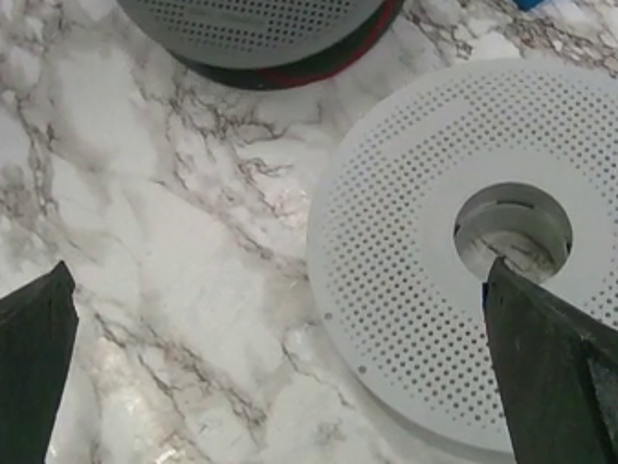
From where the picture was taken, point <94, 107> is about 0.505 m away.
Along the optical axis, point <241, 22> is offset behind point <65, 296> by 0.274 m.
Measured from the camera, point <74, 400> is 0.425 m away.
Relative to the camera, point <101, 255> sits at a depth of 0.458 m.
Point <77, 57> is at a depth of 0.525 m.
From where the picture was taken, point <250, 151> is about 0.466 m away.
